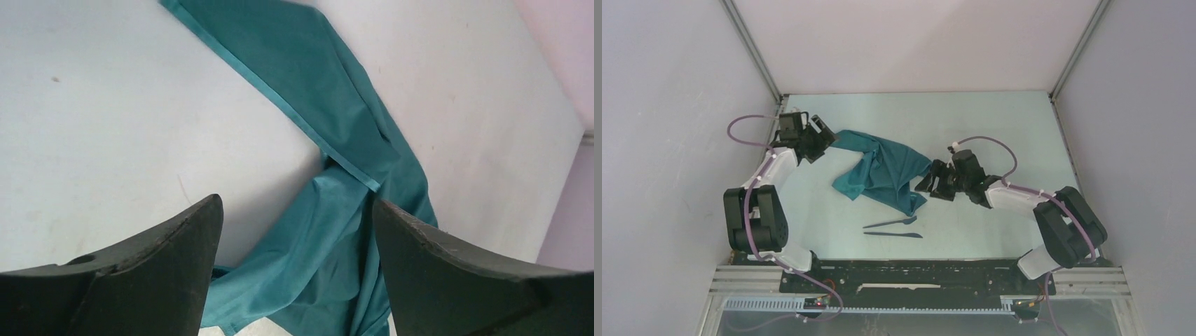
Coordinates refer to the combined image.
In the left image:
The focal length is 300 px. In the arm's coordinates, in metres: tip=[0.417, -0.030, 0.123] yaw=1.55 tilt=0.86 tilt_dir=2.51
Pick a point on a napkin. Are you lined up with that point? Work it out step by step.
Napkin: at (336, 141)
Where the gripper would land, going straight down: (219, 167)
Offset right in the picture ≈ 0.107 m
Offset up in the picture ≈ 0.016 m
Picture right, in the arm's axes = (cos(yaw), sin(yaw)) = (cos(1.55), sin(1.55)) = (0.021, 1.000)
Picture up, in the arm's axes = (-sin(yaw), cos(yaw)) = (-1.000, 0.021)
Move = offset right × picture right + offset up × picture up = 0.107 × (0.021, 1.000) + 0.016 × (-1.000, 0.021) = (-0.014, 0.107) m
Target = tip + move = (0.417, -0.030) + (-0.014, 0.107) = (0.403, 0.077) m
Distance to move = √((-0.014)² + 0.107²) = 0.108 m
Lined up (within 0.02 m)? 0.108 ≥ 0.02, so no
